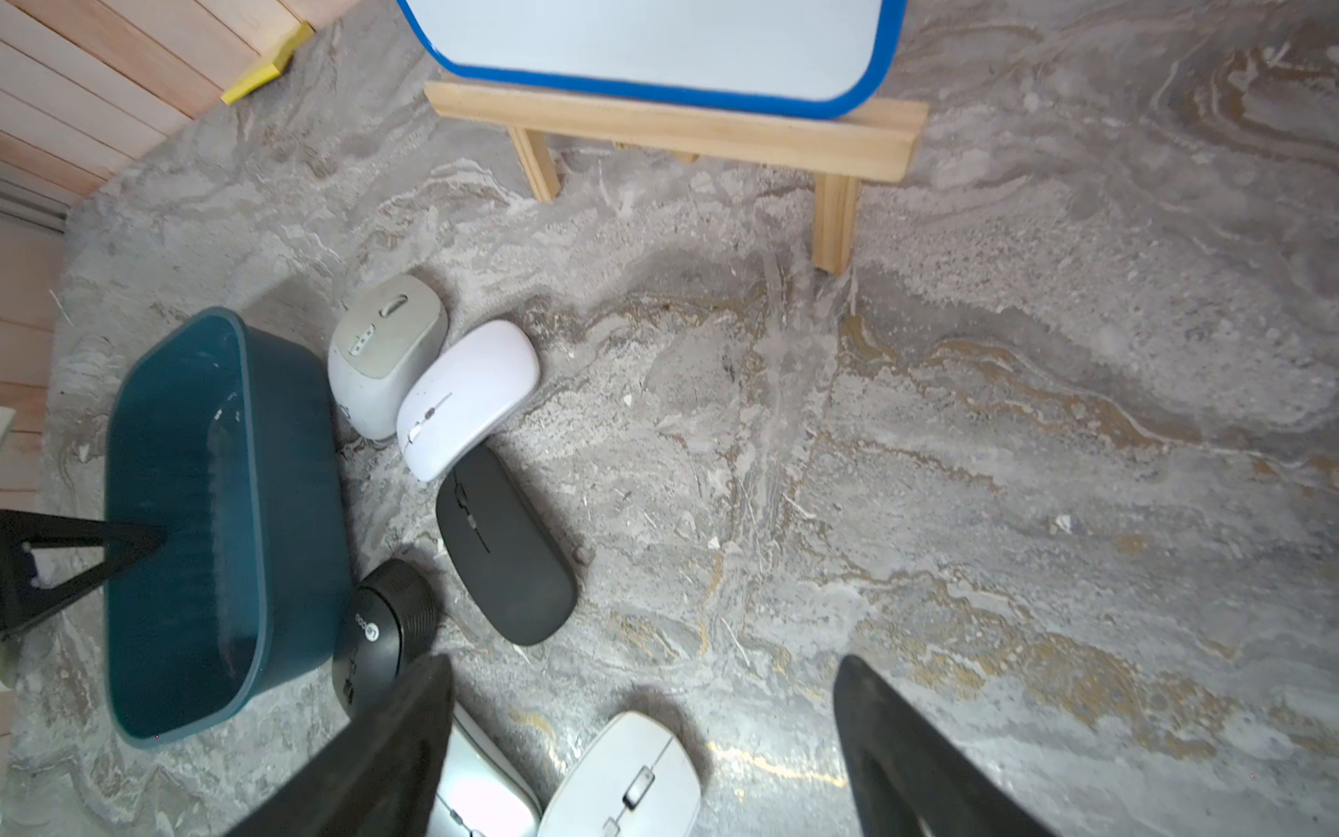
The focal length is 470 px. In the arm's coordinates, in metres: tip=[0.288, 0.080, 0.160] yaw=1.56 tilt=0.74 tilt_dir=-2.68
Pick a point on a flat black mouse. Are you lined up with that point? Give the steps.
Flat black mouse: at (507, 557)
Where the gripper would land if lowered vertically: (763, 578)
Error right in the image ≈ -0.136 m
Error up in the image ≈ 0.006 m
Image right, in the arm's axes = (cos(yaw), sin(yaw)) = (cos(1.56), sin(1.56)) = (0.011, 1.000)
Image up, in the arm's axes = (-sin(yaw), cos(yaw)) = (-1.000, 0.011)
Move = error right × image right + error up × image up = -0.136 × (0.011, 1.000) + 0.006 × (-1.000, 0.011) = (-0.007, -0.136) m
Goal = tip + move = (0.288, 0.080) + (-0.007, -0.136) = (0.281, -0.056) m
Length of the move = √((-0.007)² + (-0.136)²) = 0.136 m
Lined up (within 0.02 m)? 0.136 ≥ 0.02, so no
